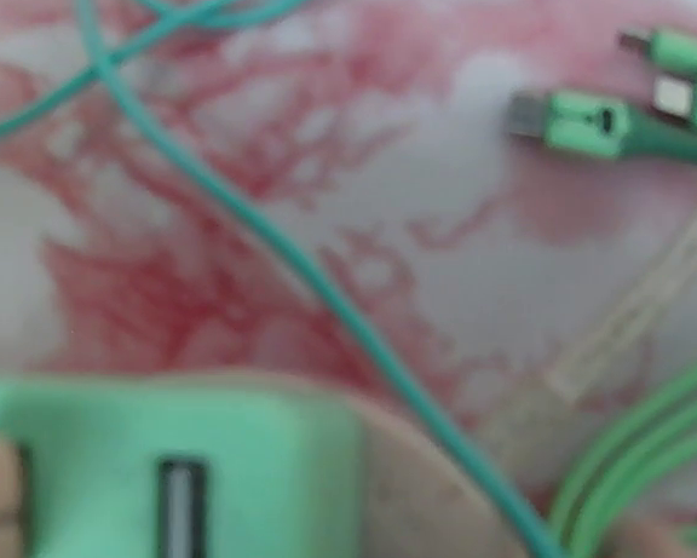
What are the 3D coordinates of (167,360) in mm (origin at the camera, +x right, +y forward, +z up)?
(-33, 147, -15)

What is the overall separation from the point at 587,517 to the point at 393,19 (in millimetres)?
98

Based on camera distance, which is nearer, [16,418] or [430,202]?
[16,418]

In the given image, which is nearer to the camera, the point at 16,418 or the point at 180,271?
the point at 16,418

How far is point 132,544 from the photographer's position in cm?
7.2

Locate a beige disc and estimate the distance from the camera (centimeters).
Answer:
[433,484], 10.5 centimeters

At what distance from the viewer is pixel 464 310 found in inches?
5.58

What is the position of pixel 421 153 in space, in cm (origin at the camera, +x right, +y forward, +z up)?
(1.3, 14.6, 2.3)

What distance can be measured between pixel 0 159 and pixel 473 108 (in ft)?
0.314

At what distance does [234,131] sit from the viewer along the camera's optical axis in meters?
0.150

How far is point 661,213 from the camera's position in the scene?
0.139 m

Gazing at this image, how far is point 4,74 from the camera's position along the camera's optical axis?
159 millimetres

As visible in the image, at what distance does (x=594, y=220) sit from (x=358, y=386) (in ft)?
0.169

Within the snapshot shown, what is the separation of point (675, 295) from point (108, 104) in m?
0.114

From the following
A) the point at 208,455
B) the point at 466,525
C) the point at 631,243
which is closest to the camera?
the point at 208,455

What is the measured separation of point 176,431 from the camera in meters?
0.075

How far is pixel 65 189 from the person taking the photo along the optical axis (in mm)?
153

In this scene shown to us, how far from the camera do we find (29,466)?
0.076 metres
